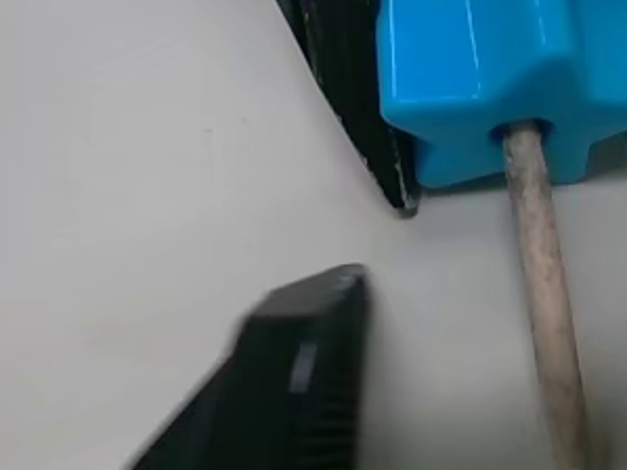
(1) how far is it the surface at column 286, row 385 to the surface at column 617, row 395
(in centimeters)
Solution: The distance is about 4.1 cm.
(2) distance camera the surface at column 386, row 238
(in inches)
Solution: 4.2 in or so.
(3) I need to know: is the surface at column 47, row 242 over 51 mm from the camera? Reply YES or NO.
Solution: YES
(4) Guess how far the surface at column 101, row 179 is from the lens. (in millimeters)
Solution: I'd say 117 mm.
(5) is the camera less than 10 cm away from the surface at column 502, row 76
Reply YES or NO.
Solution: YES
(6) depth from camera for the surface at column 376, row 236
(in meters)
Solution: Roughly 0.107 m.
